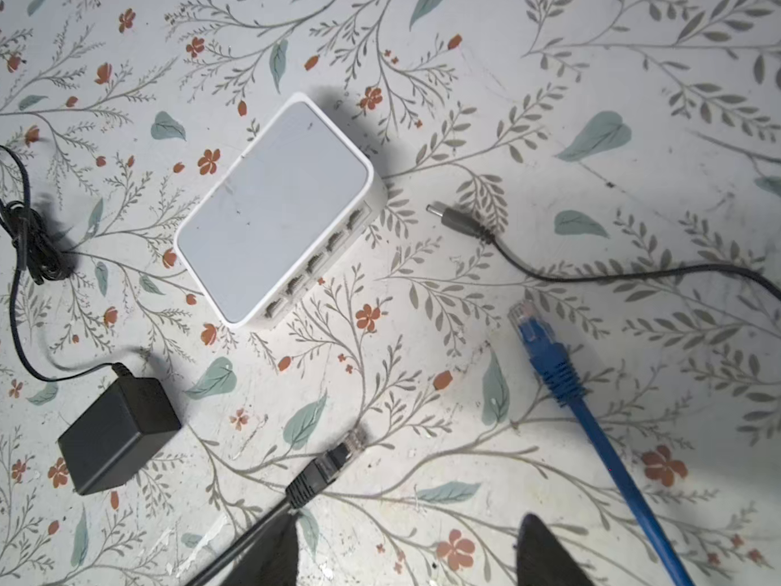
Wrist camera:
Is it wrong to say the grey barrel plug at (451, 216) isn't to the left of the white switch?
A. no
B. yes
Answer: A
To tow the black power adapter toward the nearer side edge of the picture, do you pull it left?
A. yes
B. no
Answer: A
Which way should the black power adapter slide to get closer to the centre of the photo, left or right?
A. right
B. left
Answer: A
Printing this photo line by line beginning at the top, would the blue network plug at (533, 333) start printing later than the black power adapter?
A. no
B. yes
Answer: A
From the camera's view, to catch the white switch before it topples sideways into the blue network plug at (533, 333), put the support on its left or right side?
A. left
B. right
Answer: B
